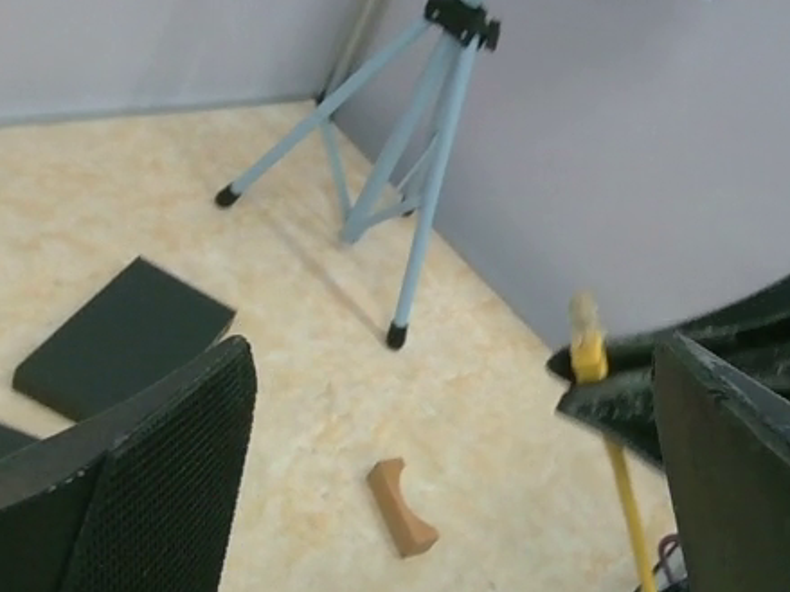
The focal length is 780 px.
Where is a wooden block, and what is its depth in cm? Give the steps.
Location: (412, 533)
Endpoints: (380, 463), (423, 552)
Size in the image = √((423 − 380)² + (552 − 463)²) = 99 px
Actual size ≈ 7.8 cm
Depth = focal length × actual size ÷ size in the image = 780 × 7.8 ÷ 99 = 61.5 cm
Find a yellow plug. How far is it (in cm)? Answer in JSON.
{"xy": [587, 339], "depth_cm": 27.3}
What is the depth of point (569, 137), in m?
0.898
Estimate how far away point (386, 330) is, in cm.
79.8
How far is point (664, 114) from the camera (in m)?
0.826
